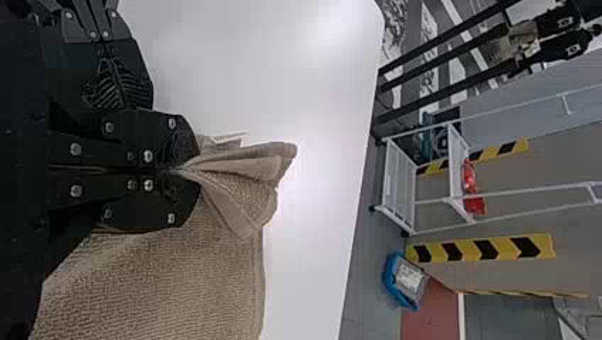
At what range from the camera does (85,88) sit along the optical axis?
0.195 metres

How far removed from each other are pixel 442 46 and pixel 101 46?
4483mm

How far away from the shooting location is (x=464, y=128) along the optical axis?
221.8 cm

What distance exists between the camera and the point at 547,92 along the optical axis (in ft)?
6.328

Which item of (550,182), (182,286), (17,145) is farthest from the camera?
(550,182)

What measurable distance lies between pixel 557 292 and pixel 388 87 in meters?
1.751

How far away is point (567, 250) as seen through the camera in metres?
1.491

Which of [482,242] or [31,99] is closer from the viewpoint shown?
[31,99]

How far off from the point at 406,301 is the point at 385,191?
66.6cm

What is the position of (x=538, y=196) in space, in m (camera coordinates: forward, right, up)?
(1.650, 1.260, -0.149)

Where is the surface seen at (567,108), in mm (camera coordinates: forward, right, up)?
(1679, 1438, 333)

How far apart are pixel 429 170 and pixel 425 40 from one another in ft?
6.977

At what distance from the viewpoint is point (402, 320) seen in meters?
1.875

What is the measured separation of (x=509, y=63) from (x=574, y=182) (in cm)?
71.0

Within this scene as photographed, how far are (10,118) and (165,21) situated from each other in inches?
9.83

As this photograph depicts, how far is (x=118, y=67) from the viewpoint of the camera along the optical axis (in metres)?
0.211

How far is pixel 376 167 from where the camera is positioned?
6.879 ft

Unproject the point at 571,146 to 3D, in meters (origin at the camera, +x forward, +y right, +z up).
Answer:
(1.680, 1.462, 0.122)

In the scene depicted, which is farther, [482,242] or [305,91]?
[482,242]

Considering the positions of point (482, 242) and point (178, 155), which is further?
point (482, 242)

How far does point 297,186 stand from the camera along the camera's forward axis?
371 millimetres

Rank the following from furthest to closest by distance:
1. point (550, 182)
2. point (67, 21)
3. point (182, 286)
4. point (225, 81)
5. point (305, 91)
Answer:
point (550, 182) > point (305, 91) > point (225, 81) > point (182, 286) > point (67, 21)

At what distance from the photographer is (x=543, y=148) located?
178.4 cm
